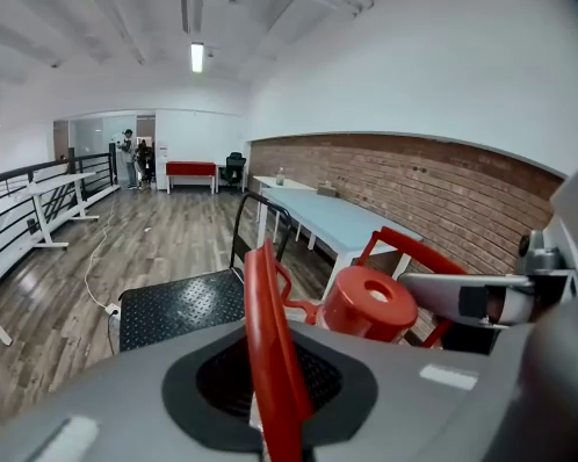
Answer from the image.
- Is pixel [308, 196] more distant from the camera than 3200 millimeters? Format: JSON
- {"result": false}
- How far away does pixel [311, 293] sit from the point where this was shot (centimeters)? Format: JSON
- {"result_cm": 150.5}
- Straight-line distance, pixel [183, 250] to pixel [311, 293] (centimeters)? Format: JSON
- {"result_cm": 139.1}
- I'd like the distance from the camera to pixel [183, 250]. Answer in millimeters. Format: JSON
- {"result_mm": 1672}
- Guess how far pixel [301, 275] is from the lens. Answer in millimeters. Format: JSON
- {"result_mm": 1710}
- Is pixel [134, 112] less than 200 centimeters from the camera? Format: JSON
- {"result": false}
